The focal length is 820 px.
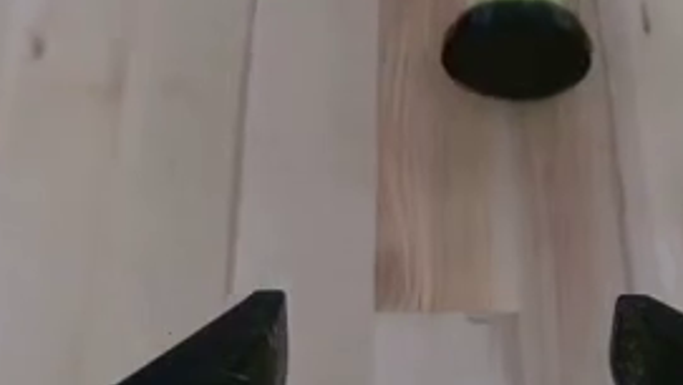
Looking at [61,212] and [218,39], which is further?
[218,39]

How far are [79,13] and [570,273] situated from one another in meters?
0.194

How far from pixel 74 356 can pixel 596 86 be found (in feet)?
0.615

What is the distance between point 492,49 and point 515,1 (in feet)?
0.053

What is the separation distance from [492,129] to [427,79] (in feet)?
0.094

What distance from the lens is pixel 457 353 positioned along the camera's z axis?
241 millimetres

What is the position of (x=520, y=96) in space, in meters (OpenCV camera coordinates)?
(0.059, -0.032, 0.269)

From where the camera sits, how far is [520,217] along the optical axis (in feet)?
0.842

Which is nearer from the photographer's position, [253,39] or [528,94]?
[528,94]

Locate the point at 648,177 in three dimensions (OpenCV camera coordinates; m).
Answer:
(0.099, -0.005, 0.259)

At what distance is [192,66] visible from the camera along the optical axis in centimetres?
28.7

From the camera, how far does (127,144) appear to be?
27.7 cm

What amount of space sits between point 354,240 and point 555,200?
6.5 centimetres

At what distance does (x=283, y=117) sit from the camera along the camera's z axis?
0.907 feet

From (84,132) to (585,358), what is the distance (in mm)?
177

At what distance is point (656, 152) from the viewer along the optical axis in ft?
0.858

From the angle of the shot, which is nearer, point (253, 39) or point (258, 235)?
point (258, 235)

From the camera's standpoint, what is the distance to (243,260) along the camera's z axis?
0.845 ft

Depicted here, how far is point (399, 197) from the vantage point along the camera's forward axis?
262mm

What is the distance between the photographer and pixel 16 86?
0.947 ft

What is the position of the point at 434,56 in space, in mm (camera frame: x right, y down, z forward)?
(32, -47, 282)
